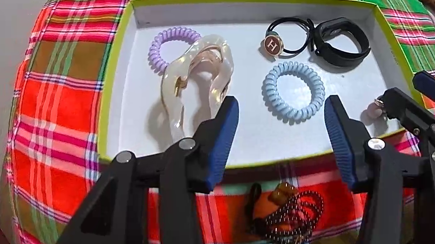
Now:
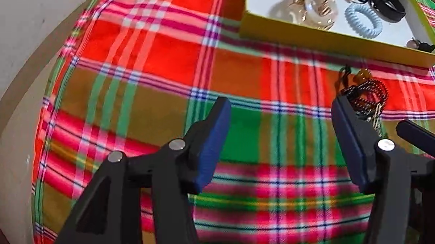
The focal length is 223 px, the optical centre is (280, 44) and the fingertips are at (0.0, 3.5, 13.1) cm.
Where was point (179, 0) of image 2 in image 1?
[62, 118]
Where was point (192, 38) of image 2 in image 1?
[77, 170]
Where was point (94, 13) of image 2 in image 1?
[12, 139]
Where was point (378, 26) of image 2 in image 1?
[317, 95]
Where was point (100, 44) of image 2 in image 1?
[24, 175]
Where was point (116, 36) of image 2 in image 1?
[30, 168]
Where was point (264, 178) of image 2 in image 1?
out of view
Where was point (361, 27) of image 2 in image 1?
[285, 109]
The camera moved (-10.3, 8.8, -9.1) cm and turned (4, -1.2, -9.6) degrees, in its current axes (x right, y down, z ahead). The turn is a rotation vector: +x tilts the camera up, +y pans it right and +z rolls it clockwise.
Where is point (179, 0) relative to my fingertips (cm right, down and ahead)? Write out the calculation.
In image 1: (62, 118)
Lens distortion: too large to triangulate
Depth ≈ 21.1 cm
Right of the camera ≈ -10.4 cm
Down from the camera ≈ -4.5 cm
Offset = (right, down, depth) - fingertips = (-10.4, -4.5, 21.1) - (0.0, 3.5, 13.1) = (-10.4, -8.0, 8.0) cm
Would closing now pinch that exact spot? no
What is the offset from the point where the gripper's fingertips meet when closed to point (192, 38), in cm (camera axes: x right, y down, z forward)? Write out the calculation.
In image 1: (77, 170)
Lens distortion: too large to triangulate
Depth ≈ 19.0 cm
Right of the camera ≈ -7.9 cm
Down from the camera ≈ -0.5 cm
Offset = (right, down, depth) - fingertips = (-7.9, -0.5, 19.0) - (0.0, 3.5, 13.1) = (-7.9, -4.0, 5.9) cm
Would closing now pinch that exact spot? no
